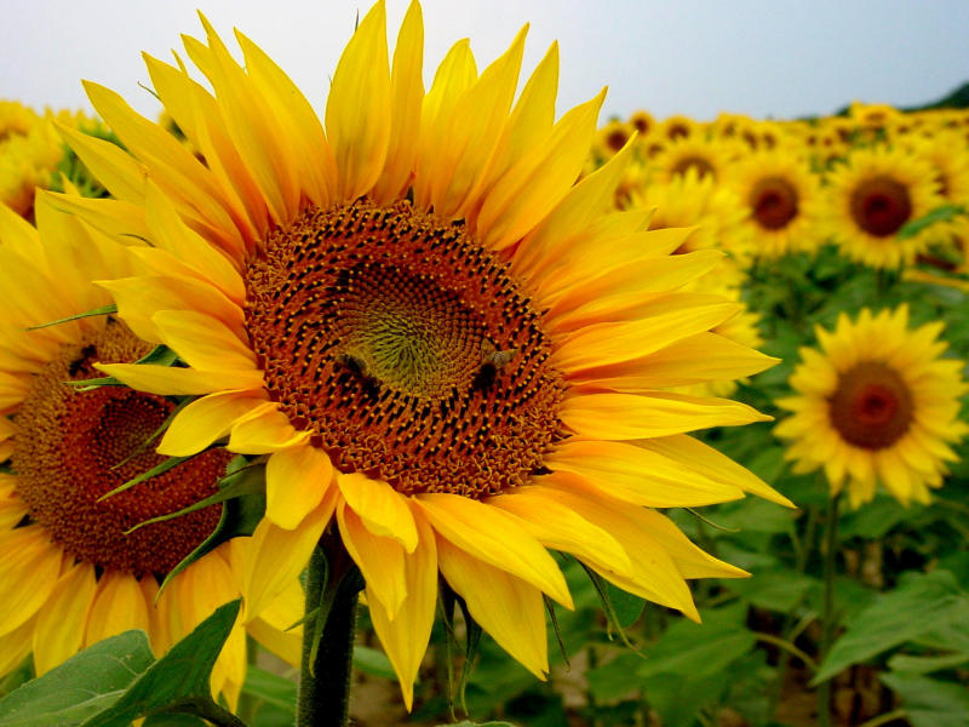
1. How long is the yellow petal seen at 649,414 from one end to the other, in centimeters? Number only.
9.2
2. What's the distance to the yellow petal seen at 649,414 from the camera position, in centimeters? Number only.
65.3
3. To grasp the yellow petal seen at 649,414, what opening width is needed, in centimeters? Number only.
1.8
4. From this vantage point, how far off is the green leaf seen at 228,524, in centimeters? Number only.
57.7
